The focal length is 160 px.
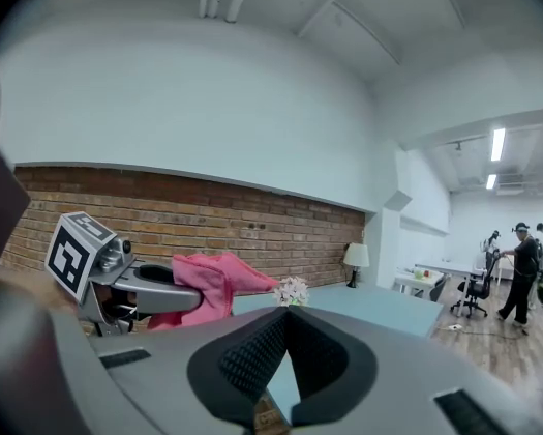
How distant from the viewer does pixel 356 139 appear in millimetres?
1160

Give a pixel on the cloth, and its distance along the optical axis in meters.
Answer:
(212, 279), 0.177 meters

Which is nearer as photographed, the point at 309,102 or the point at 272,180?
the point at 272,180

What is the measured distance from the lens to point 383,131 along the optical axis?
1.220 m

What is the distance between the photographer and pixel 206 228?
821 mm

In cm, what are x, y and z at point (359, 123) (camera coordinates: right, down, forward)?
(79.4, -88.7, 120.0)

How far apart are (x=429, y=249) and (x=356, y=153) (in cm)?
313.7

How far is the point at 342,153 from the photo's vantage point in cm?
107.7

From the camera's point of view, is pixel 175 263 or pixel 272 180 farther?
pixel 272 180

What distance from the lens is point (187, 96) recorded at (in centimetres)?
66.2

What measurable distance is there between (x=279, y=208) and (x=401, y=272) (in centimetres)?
161.7

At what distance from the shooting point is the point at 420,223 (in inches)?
69.00

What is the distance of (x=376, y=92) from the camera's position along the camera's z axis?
127.3 centimetres

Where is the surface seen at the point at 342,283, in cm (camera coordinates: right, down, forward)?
(60.2, 56.1, 117.6)

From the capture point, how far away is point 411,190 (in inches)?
46.32

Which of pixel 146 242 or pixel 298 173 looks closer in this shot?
pixel 146 242

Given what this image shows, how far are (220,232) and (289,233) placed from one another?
0.433 metres

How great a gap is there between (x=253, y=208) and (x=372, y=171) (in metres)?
1.141
